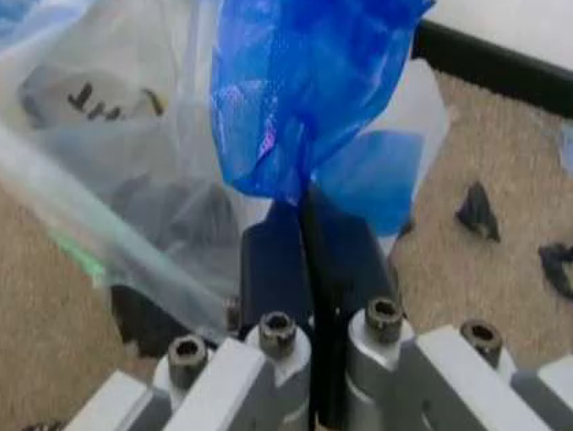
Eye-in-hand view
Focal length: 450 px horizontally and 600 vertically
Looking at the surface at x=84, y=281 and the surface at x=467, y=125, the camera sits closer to the surface at x=84, y=281.
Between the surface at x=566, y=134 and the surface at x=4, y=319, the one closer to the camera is the surface at x=4, y=319.
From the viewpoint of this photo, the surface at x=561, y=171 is 55.1 cm away.
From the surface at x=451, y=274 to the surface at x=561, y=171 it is 18.5 cm.
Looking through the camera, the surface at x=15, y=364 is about 42.1 cm away.
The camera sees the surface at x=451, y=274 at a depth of 48.9 cm.
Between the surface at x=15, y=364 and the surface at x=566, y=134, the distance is 65.9 cm.
